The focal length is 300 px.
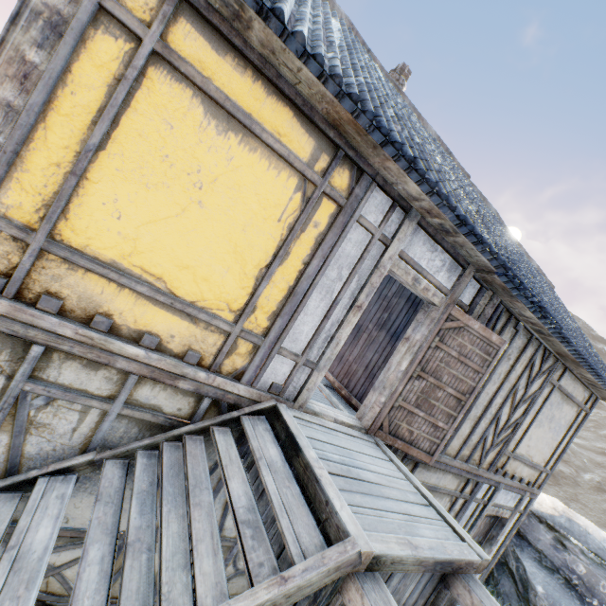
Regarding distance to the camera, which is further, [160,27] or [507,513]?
[507,513]

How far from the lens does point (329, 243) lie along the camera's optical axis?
3.37 metres

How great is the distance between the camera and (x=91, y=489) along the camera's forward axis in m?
3.06

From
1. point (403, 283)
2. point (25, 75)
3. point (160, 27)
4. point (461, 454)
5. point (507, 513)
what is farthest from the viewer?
point (507, 513)

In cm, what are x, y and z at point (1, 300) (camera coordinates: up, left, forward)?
(2, 234, 235)

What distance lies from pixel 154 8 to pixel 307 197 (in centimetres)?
184

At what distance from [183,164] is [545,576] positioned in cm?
1184

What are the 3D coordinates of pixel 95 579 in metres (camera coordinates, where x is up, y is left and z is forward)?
(-1.78, 1.34, 1.95)

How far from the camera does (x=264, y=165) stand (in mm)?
2904

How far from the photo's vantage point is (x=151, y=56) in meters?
2.36

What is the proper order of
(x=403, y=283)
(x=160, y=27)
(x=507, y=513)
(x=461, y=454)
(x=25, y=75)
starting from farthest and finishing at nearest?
(x=507, y=513) → (x=461, y=454) → (x=403, y=283) → (x=160, y=27) → (x=25, y=75)

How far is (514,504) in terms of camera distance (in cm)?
727

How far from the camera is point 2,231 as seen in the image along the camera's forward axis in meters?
2.26

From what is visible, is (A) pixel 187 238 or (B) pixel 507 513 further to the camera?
(B) pixel 507 513

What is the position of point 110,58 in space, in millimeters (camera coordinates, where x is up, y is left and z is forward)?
(1829, 1440, 2264)

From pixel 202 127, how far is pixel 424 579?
171 inches

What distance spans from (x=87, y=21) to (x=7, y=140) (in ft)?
3.34

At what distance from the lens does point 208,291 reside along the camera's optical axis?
3020 millimetres

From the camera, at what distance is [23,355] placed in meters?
2.53

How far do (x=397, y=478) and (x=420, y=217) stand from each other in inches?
123

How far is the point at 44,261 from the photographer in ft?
8.00

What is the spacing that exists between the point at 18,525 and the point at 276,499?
191 centimetres

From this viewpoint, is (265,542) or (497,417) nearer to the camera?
(265,542)
